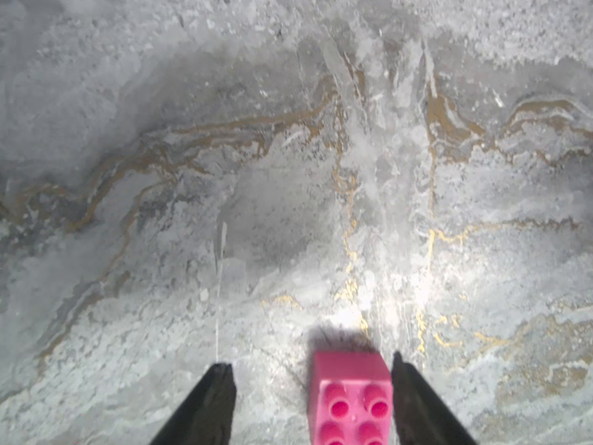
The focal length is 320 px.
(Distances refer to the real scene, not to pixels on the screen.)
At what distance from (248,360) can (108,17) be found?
13.8 centimetres

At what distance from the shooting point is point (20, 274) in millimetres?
132

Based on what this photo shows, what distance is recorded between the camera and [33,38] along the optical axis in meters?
0.116

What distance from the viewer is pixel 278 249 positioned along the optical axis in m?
0.137

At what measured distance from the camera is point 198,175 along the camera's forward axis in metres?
0.129

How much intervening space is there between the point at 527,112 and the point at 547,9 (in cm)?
4.0

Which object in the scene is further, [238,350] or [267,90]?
[238,350]

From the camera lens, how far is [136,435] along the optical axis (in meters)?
0.149

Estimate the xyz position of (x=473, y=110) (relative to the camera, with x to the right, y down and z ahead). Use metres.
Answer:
(0.076, -0.045, 0.131)

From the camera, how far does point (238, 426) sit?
15.1 centimetres

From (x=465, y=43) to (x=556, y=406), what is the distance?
0.173 m

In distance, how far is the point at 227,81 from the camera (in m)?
0.123

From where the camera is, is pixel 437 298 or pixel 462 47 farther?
pixel 437 298

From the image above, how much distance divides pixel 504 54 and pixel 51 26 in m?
0.176

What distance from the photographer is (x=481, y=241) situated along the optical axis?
0.142m

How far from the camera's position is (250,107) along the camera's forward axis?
12.5 centimetres

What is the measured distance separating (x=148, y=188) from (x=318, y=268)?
2.97 inches

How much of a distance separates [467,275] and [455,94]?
76 millimetres

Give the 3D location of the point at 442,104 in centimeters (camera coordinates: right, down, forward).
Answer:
(6.2, -4.7, 12.9)

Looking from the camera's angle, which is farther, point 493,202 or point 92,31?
point 493,202

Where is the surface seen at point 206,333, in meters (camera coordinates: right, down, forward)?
(-0.038, 0.043, 0.142)
